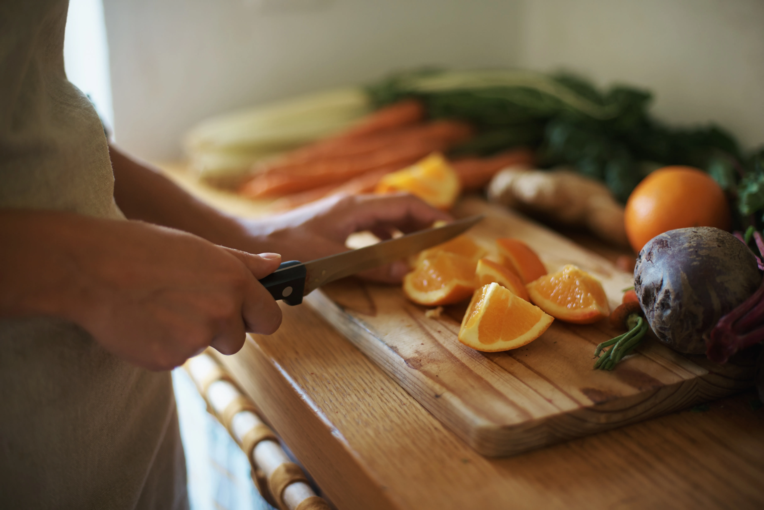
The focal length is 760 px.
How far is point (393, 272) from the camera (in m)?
0.56
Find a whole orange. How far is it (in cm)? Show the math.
Location: (674, 204)
Edge pixels: (624, 216), (723, 192)
Span in the image = sqrt((723 - 624)**2 + (216 - 192)**2) = 102 px
Physical span ~ 7.4 cm
Depth = focal length * physical span / span in the image = 760 * 7.4 / 102 = 55.1 cm
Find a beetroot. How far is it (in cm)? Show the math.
Location: (692, 284)
Edge pixels: (652, 329), (733, 236)
Span in the image = sqrt((733 - 652)**2 + (329 - 236)**2) = 123 px
Physical span ~ 7.0 cm
Depth = focal length * physical span / span in the image = 760 * 7.0 / 123 = 43.3 cm
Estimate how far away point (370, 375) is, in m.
0.48
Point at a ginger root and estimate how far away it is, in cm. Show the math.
Location: (561, 199)
Edge pixels: (493, 177), (622, 219)
Span in the image = sqrt((622 - 493)**2 + (219 - 177)**2) = 136 px
Physical span ~ 12.0 cm
Depth = focal length * physical span / span in the image = 760 * 12.0 / 136 = 67.1 cm
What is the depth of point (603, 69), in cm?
86.3
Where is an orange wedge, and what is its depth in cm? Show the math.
Location: (500, 320)
Edge pixels: (461, 321), (553, 319)
Span in the image = sqrt((553 - 461)**2 + (321 - 319)**2) = 92 px
Physical span ~ 5.6 cm
Depth = focal length * physical span / span in the image = 760 * 5.6 / 92 = 46.3 cm
